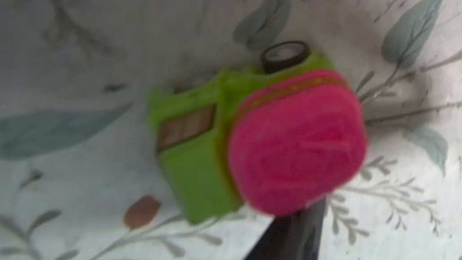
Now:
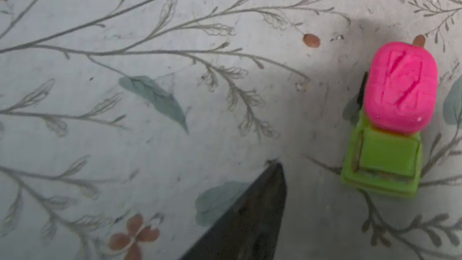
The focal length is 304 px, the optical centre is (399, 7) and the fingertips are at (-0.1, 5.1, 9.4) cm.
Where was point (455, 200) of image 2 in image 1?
[375, 140]
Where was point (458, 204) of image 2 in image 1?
[379, 145]
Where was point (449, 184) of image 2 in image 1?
[372, 125]
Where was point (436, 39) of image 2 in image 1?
out of view
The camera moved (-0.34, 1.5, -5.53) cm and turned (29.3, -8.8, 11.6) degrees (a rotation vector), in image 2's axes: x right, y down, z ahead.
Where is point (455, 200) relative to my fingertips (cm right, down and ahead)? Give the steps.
Match in image 1: (375, 140)
Lens distortion: small
With the camera's turn undone = (375, 140) rotated by (-29.3, 8.8, -11.6) degrees = (486, 409)
Disparity in y = 409 - 200 = 209 px
Pixels from centre = 409 - 7 = 402 px
Depth = (focal length * move down - pixels from centre * move ahead) / disparity = (304 * 1.5 - 402 * (-5.53)) / 209 = (456 - (-2223.06)) / 209 = 2679.06 / 209 = 12.8 cm
Right of the camera: about 2.3 cm
Down from the camera: about 7.6 cm
Offset = (right, down, depth) - fingertips = (2.3, 7.6, 12.8) - (-0.1, 5.1, 9.4) = (2.4, 2.5, 3.4) cm
If I closed now, would that point be between the fingertips? no
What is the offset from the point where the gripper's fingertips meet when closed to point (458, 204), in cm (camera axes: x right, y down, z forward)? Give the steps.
Match in image 1: (379, 145)
Lens distortion: small
With the camera's turn undone = (379, 145) rotated by (-29.3, 8.8, -11.6) degrees = (495, 420)
Disparity in y = 420 - 204 = 216 px
Pixels from centre = 420 - 7 = 413 px
Depth = (focal length * move down - pixels from centre * move ahead) / disparity = (304 * 1.5 - 413 * (-5.53)) / 216 = (456 - (-2283.89)) / 216 = 2739.89 / 216 = 12.7 cm
Right of the camera: about 2.5 cm
Down from the camera: about 7.7 cm
Offset = (right, down, depth) - fingertips = (2.5, 7.7, 12.7) - (-0.1, 5.1, 9.4) = (2.6, 2.6, 3.3) cm
If I closed now, would that point be between the fingertips? no
